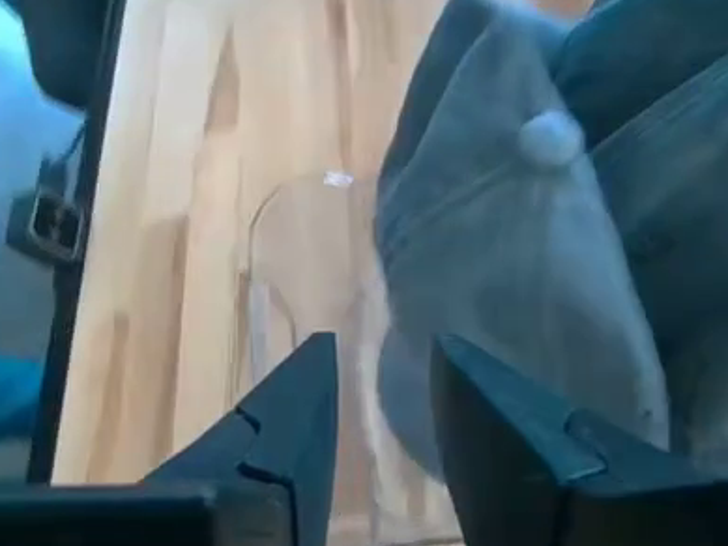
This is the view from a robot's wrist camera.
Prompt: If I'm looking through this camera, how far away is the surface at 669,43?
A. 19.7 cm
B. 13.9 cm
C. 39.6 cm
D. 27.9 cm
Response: A. 19.7 cm

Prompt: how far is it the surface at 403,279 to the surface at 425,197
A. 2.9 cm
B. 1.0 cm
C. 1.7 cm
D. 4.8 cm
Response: A. 2.9 cm

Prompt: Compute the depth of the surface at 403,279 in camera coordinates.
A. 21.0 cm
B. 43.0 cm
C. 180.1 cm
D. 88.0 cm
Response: A. 21.0 cm

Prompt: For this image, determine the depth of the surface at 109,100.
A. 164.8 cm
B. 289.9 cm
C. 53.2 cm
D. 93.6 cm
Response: C. 53.2 cm

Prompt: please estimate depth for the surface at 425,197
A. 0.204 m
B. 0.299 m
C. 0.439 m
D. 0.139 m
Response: A. 0.204 m

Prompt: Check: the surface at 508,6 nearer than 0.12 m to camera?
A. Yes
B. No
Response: B. No

